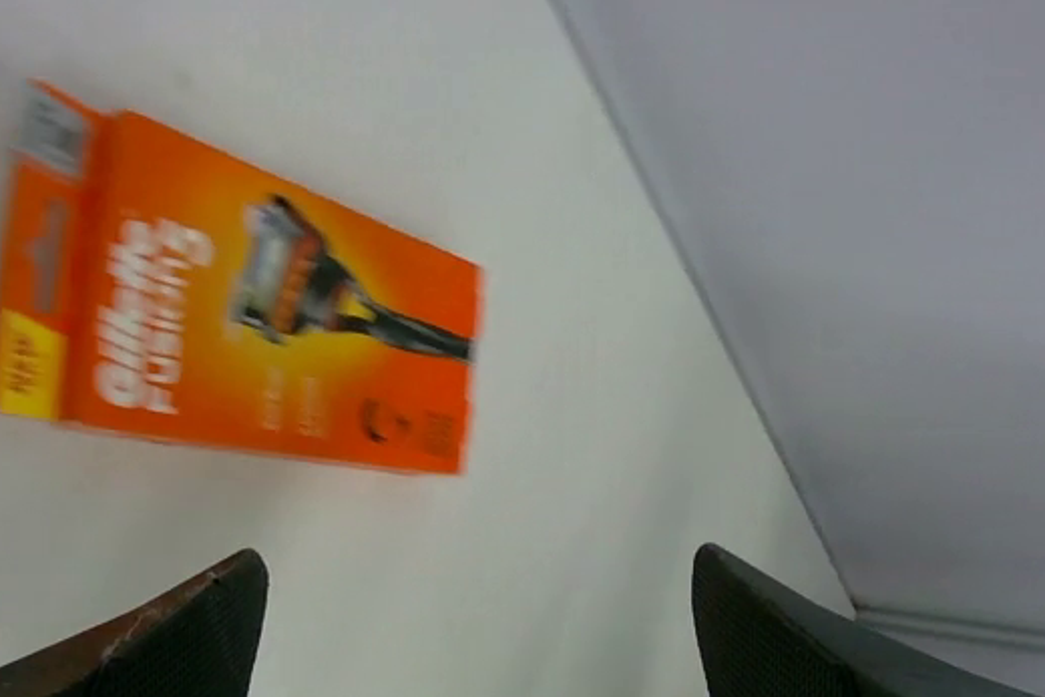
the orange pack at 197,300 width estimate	10.1 centimeters
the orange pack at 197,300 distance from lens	26.9 centimeters
